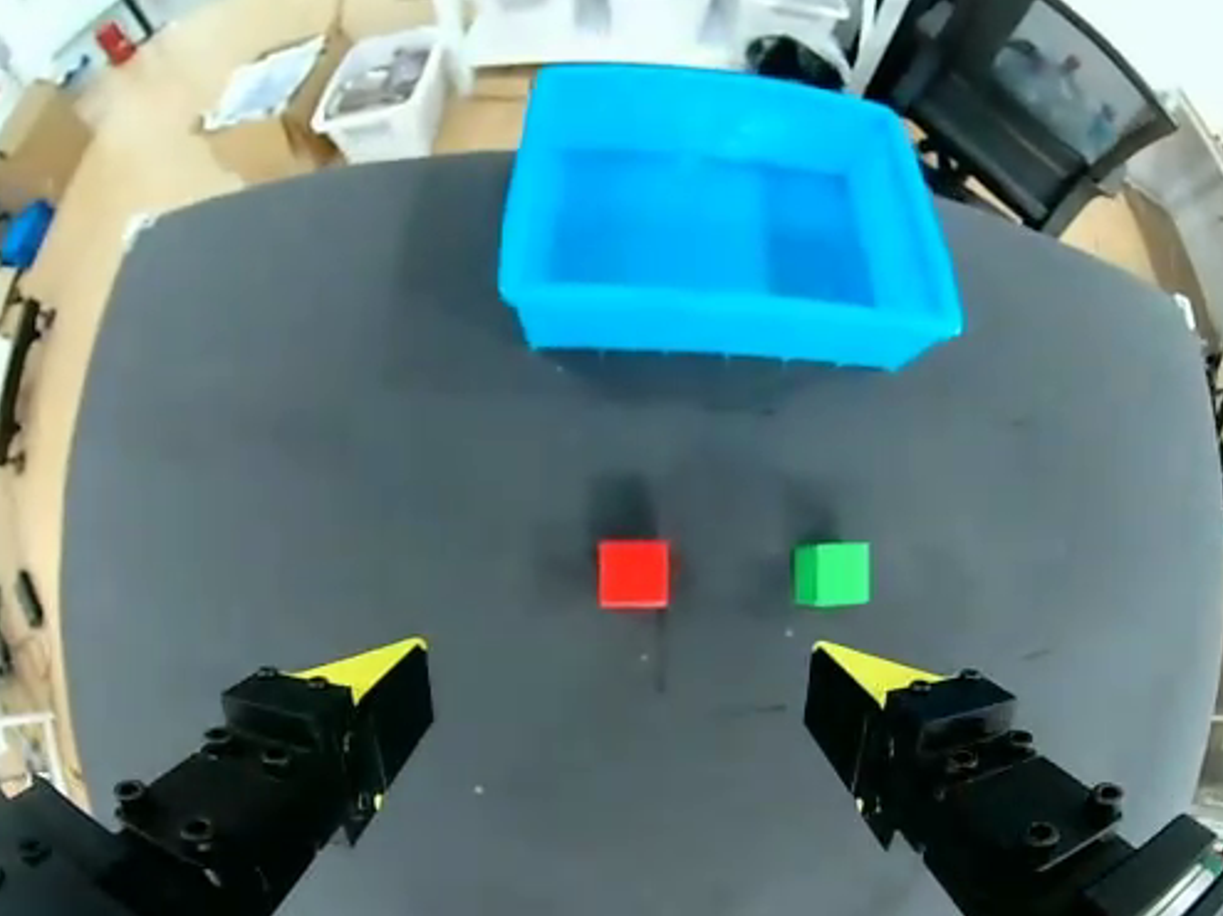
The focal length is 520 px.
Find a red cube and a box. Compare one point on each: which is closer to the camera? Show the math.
Red cube: pixel (632, 575), depth ≈ 23.1 cm
Box: pixel (726, 221), depth ≈ 30.1 cm
Compare the depths: 23.1 < 30.1
Closer to the camera: red cube
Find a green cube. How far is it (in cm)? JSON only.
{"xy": [835, 575], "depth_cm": 23.4}
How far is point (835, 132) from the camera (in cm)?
27.3
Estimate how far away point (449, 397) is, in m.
0.271
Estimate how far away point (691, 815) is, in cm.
23.4
